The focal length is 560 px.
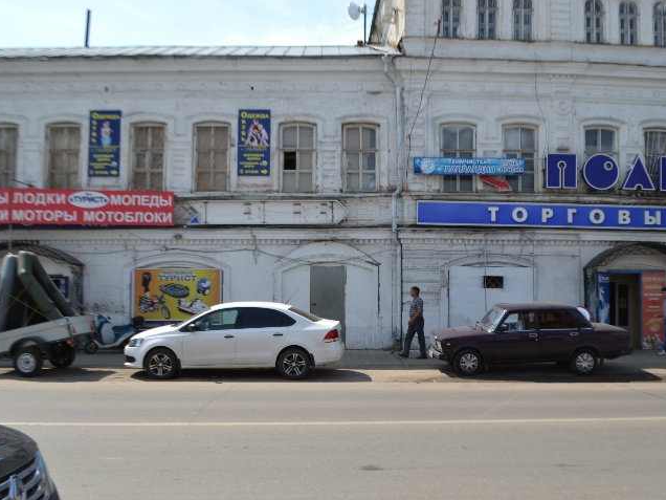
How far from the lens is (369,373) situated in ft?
40.5

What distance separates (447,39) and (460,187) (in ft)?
14.1

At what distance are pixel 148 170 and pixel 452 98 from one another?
9116 mm

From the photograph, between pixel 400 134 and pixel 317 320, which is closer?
pixel 317 320

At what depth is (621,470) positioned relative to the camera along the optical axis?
217 inches

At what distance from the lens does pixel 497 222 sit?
15800 millimetres

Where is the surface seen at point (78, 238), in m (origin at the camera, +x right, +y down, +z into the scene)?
(-7.32, -0.33, 16.28)

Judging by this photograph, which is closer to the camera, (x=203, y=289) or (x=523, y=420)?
(x=523, y=420)

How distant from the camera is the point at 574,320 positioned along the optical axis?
12.0 meters

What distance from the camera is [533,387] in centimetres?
1060

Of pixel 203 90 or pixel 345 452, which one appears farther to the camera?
pixel 203 90

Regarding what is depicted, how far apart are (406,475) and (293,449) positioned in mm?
1440

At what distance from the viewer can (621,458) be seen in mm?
5883

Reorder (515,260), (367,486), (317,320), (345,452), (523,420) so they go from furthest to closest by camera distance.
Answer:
(515,260)
(317,320)
(523,420)
(345,452)
(367,486)

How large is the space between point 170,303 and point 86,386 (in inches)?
214

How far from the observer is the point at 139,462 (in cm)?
573

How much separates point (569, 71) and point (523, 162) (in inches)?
119

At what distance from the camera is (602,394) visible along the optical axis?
31.8ft

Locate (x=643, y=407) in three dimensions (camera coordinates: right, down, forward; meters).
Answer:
(4.76, 2.41, 8.50)

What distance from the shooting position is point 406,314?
15650mm

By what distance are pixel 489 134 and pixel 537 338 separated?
6.89m

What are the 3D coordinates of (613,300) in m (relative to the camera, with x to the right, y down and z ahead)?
(8.19, 1.47, 16.29)

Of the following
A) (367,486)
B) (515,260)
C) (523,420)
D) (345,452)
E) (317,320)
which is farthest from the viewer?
(515,260)
